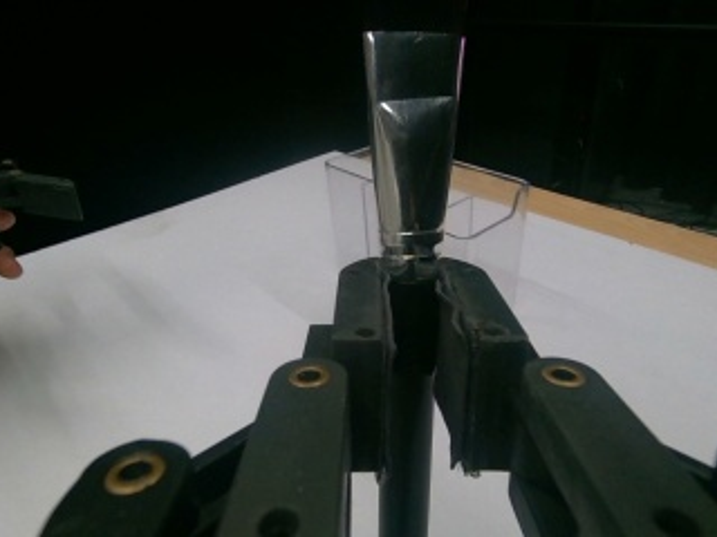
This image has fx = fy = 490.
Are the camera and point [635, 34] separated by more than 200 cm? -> No
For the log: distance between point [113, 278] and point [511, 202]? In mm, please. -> About 330 mm
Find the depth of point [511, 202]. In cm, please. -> About 29.0 cm
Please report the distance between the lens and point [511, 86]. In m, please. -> About 1.565 m
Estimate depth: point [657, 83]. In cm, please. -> About 180.1 cm
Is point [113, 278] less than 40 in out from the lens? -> Yes
